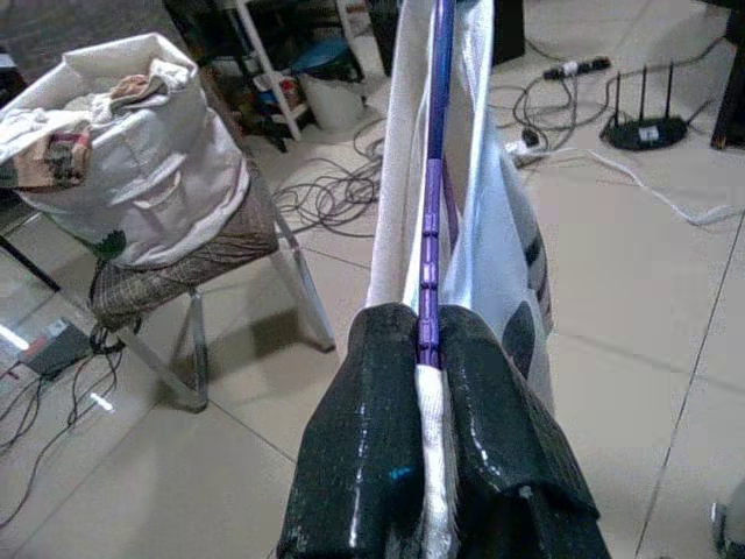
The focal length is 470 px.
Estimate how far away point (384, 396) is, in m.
0.067
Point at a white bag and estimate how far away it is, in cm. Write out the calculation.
Pixel: (167, 181)
Opposite edges: (68, 52), (175, 260)
Apparent size = √((175 − 68)² + (260 − 52)²) = 234 px
Physical size ≈ 44.1 cm
Depth = focal length × physical size ÷ apparent size = 470 × 44.1 ÷ 234 = 88.6 cm
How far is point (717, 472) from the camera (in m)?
0.801
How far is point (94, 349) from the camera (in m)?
1.364
